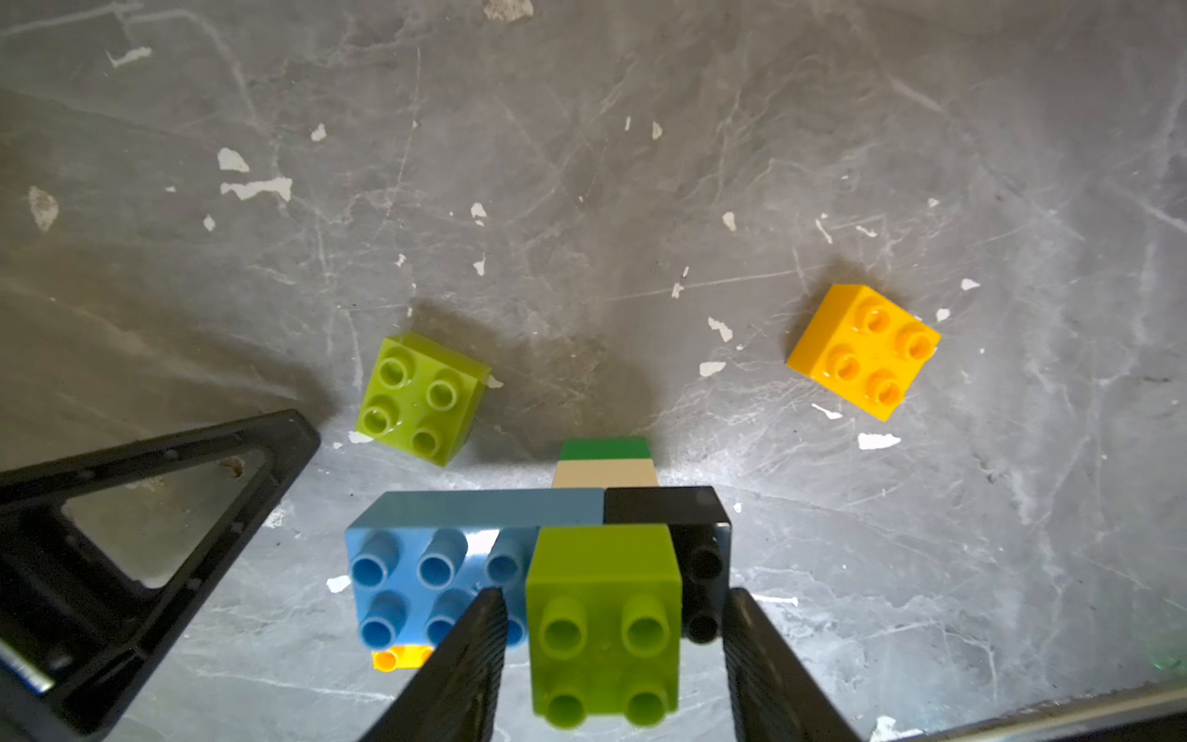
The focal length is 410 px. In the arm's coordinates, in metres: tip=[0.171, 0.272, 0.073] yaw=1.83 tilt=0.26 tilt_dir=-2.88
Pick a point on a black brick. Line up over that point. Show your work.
Black brick: at (669, 505)
Spot straight below the gripper: (610, 608)
Offset right in the picture ≈ 0.016 m
Offset up in the picture ≈ 0.016 m
Picture right, in the arm's axes = (cos(yaw), sin(yaw)) = (cos(1.83), sin(1.83)) = (-0.256, 0.967)
Picture up, in the arm's axes = (-sin(yaw), cos(yaw)) = (-0.967, -0.256)
Move = offset right × picture right + offset up × picture up = 0.016 × (-0.256, 0.967) + 0.016 × (-0.967, -0.256) = (-0.020, 0.011) m
New position = tip + move = (0.171, 0.272) + (-0.020, 0.011) = (0.151, 0.283) m
Length of the move = √((-0.020)² + 0.011²) = 0.023 m
Lined up to begin with (within 0.02 m)? 0.023 ≥ 0.02, so no
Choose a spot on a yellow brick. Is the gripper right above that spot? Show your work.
Yellow brick: at (863, 350)
Spot straight below the gripper: (610, 608)
Offset right in the picture ≈ 0.082 m
Offset up in the picture ≈ 0.049 m
Picture right, in the arm's axes = (cos(yaw), sin(yaw)) = (cos(1.83), sin(1.83)) = (-0.256, 0.967)
Picture up, in the arm's axes = (-sin(yaw), cos(yaw)) = (-0.967, -0.256)
Move = offset right × picture right + offset up × picture up = 0.082 × (-0.256, 0.967) + 0.049 × (-0.967, -0.256) = (-0.068, 0.067) m
New position = tip + move = (0.171, 0.272) + (-0.068, 0.067) = (0.103, 0.339) m
Length of the move = √((-0.068)² + 0.067²) = 0.095 m
Lined up (within 0.02 m)? 0.095 ≥ 0.02, so no
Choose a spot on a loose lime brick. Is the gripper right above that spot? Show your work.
Loose lime brick: at (421, 397)
Spot straight below the gripper: (610, 608)
Offset right in the picture ≈ -0.062 m
Offset up in the picture ≈ 0.034 m
Picture right, in the arm's axes = (cos(yaw), sin(yaw)) = (cos(1.83), sin(1.83)) = (-0.256, 0.967)
Picture up, in the arm's axes = (-sin(yaw), cos(yaw)) = (-0.967, -0.256)
Move = offset right × picture right + offset up × picture up = -0.062 × (-0.256, 0.967) + 0.034 × (-0.967, -0.256) = (-0.017, -0.069) m
New position = tip + move = (0.171, 0.272) + (-0.017, -0.069) = (0.154, 0.203) m
Length of the move = √((-0.017)² + (-0.069)²) = 0.071 m
Lined up (within 0.02 m)? 0.071 ≥ 0.02, so no
